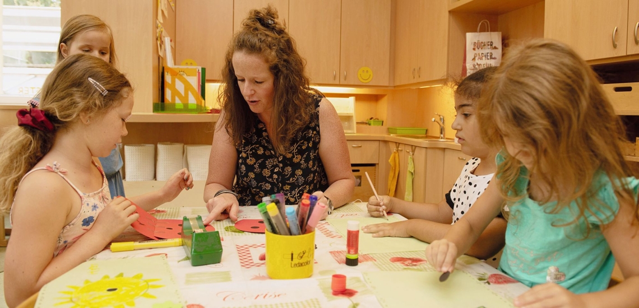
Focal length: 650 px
The real-world distance between the yellow marker located at column 145, row 245 and the green tape dispenser located at column 200, row 242 is approximately 0.17 m.
Between the wooden stick located at column 375, row 193 and the red paper cutout located at column 158, row 225, the distance is 0.54 m.
In real life, the yellow marker located at column 145, row 245 is about 0.15 m long.
Taking its longest dimension, the red paper cutout located at column 158, row 225 measures about 0.19 m.
In the real world, the longest dimension of the glue stick tube located at column 352, row 243 is about 0.09 m.
Of the wooden stick and the green tape dispenser, the one nearer the lens is the green tape dispenser.
Width-wise, the yellow cup of markers comes in at 0.09 m.
From the lens, the yellow cup of markers is about 1.21 m away.
